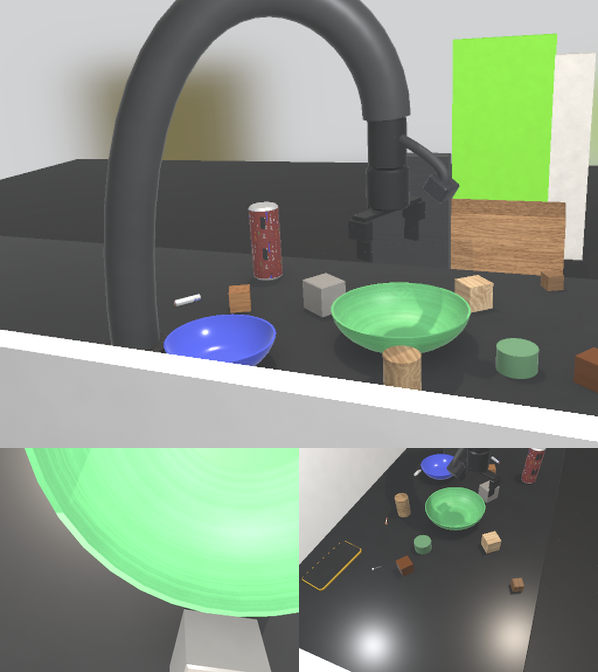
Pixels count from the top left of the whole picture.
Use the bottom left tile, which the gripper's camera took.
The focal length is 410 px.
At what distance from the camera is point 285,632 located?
0.263 metres

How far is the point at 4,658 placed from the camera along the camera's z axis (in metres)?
0.285

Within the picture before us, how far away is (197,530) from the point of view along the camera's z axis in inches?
8.25

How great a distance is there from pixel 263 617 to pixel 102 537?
0.125m

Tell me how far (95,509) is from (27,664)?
14.9 cm

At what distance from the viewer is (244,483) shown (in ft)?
0.678

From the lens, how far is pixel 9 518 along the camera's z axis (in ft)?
0.748

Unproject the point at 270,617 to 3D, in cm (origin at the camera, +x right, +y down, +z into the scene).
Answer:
(7.6, 3.6, 25.6)

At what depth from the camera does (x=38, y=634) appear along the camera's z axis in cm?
27.1

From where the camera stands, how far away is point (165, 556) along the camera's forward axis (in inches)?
7.99

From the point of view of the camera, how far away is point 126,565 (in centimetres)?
18.9

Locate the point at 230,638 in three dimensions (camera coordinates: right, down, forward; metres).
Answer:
(0.047, 0.045, 0.237)

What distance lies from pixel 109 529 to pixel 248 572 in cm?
7.3
